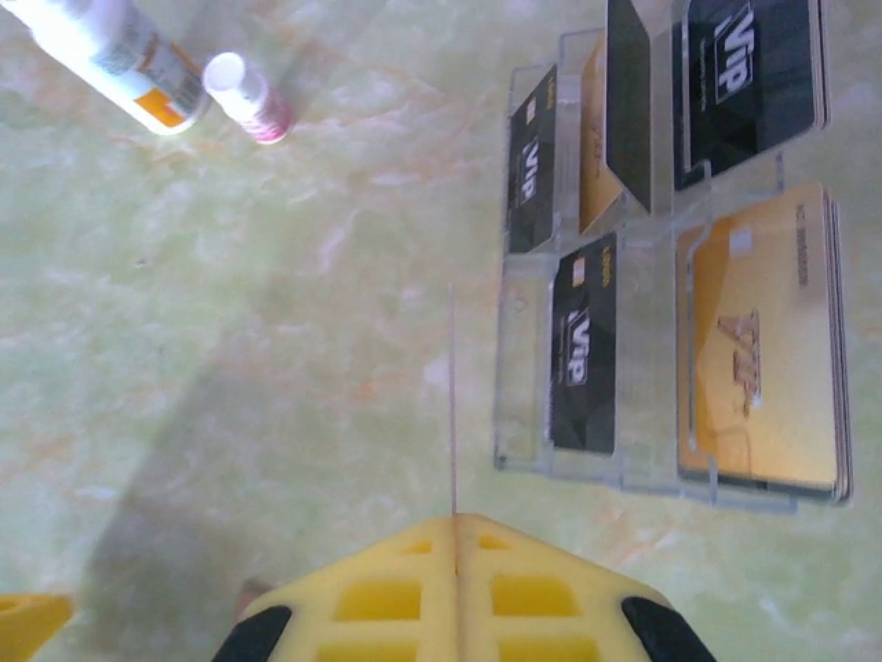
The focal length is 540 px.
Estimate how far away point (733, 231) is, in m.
0.179
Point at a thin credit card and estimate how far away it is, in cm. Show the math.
Pixel: (761, 345)
Edges: (761, 203), (764, 490)
Size in pixels = √((764 − 761)² + (490 − 203)²) = 287 px
Actual size ≈ 8.9 cm
Depth = focal length × actual size / size in pixels = 540 × 8.9 / 287 = 16.7 cm
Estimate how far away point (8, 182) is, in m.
0.371
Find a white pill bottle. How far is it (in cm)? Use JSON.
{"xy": [102, 40], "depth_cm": 27.5}
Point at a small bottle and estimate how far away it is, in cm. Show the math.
Pixel: (243, 93)
Edges: (229, 116), (265, 80)
Size in pixels = √((265 − 229)² + (116 − 80)²) = 51 px
Actual size ≈ 2.9 cm
Depth = focal length × actual size / size in pixels = 540 × 2.9 / 51 = 30.7 cm
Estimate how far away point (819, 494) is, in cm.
14.3
